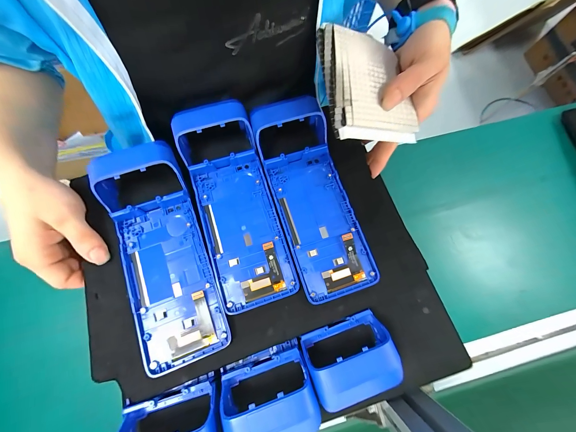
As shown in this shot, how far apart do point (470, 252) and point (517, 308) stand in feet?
0.490

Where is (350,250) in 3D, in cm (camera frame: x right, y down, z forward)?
(6.7, 3.7, 27.1)

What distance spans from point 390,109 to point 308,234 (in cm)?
15.2

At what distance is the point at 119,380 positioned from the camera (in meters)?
0.235

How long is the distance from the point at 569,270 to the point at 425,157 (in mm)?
451

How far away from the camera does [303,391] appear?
0.218 meters

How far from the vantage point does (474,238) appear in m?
0.626

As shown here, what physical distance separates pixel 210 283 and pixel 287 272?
0.265 feet

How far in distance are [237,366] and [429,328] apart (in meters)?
0.209

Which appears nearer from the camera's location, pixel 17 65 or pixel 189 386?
pixel 189 386

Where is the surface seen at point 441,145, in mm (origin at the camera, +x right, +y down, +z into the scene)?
(453, -208, 741)

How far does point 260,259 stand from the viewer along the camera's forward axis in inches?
10.55

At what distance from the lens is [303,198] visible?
0.960ft

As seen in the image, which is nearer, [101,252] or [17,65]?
[101,252]

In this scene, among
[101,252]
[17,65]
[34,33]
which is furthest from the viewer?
[17,65]

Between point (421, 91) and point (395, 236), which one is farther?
point (395, 236)

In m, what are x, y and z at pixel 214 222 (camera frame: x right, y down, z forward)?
(-0.081, 0.008, 0.278)

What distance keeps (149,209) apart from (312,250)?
0.186 meters

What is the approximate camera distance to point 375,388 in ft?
0.749

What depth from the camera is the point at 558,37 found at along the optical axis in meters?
1.304

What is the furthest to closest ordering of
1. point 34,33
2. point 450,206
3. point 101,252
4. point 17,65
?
1. point 450,206
2. point 17,65
3. point 101,252
4. point 34,33

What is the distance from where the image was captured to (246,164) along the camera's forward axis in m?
0.301

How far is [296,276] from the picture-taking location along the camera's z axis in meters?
0.265
